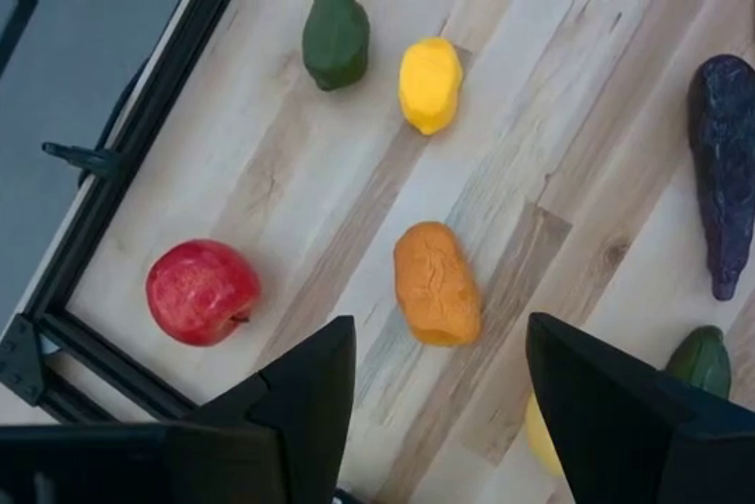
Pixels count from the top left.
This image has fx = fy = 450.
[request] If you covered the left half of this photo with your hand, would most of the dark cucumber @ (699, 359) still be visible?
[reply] yes
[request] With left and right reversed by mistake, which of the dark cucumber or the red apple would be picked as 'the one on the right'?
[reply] the red apple
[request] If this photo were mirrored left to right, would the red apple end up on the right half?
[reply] yes
